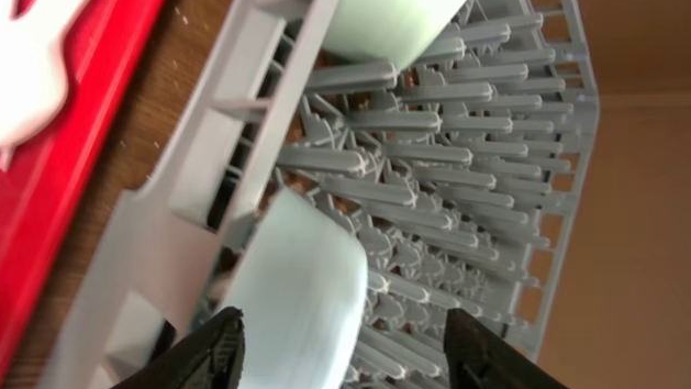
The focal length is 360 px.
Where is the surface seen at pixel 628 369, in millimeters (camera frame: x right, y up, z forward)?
(431, -267, 540)

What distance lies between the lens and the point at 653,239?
572mm

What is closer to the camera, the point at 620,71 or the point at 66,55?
the point at 66,55

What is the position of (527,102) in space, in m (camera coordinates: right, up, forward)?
(0.181, 0.091, 0.352)

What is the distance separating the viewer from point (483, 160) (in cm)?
43.4

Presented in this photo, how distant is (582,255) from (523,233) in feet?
0.701

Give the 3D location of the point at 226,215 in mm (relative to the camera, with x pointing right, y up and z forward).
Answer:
(-42, -8, 125)

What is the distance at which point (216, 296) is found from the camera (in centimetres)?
11.8

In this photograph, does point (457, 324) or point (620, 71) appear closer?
point (457, 324)

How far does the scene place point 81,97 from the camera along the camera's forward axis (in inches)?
6.44

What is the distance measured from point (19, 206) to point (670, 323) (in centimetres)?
75.5

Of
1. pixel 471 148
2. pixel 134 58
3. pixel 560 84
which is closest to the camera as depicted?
pixel 134 58

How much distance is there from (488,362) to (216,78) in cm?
15.6

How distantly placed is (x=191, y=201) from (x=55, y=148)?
0.070 metres

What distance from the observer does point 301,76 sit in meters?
0.135

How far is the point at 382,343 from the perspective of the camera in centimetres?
31.7

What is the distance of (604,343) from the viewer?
567 mm

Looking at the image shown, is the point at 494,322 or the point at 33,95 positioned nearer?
the point at 33,95

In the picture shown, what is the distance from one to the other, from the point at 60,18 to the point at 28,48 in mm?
20

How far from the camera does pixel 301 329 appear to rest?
11.9 centimetres

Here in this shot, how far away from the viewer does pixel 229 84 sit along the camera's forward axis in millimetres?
161

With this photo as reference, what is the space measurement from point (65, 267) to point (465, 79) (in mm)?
348

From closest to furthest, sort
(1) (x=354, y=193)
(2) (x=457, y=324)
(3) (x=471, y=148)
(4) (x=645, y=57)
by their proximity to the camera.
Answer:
1. (2) (x=457, y=324)
2. (1) (x=354, y=193)
3. (3) (x=471, y=148)
4. (4) (x=645, y=57)
